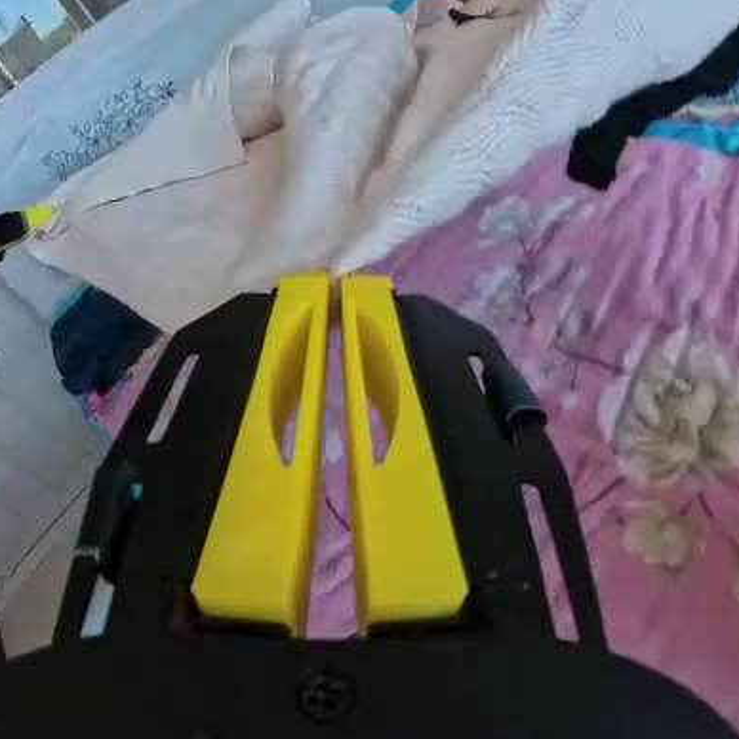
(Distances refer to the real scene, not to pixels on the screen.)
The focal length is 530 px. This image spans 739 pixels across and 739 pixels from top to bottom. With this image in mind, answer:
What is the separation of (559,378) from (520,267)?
20.8 cm

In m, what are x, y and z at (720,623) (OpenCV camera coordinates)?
(0.325, 0.247, 0.416)

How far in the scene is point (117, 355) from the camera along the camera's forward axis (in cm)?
113.2

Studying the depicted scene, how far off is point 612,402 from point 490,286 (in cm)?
26.9

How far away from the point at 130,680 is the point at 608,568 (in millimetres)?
549

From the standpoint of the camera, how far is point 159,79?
4.584 ft

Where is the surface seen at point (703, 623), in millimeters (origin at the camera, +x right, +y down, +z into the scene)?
(310, 247, 424)

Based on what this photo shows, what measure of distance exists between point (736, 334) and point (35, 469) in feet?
6.900

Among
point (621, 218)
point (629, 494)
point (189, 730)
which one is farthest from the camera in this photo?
point (621, 218)

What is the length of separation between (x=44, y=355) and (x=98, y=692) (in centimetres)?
192.7

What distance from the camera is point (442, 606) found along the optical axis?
0.064m

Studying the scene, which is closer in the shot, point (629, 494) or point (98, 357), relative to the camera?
point (629, 494)

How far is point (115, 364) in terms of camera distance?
112.9 centimetres

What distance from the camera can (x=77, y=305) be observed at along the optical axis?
118.0cm

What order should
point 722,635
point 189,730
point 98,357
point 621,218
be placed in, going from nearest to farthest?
point 189,730, point 722,635, point 621,218, point 98,357

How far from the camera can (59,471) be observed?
1816 millimetres

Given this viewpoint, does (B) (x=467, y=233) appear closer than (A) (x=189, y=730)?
No

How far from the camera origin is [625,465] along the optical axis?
55.8 cm

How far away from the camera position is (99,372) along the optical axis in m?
1.121

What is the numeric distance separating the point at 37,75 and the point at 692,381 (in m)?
1.692

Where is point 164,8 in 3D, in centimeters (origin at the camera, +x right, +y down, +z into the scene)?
(-63.3, -109.8, 132.5)

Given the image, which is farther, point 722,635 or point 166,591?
point 722,635

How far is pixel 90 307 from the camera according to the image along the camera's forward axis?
111.3 cm
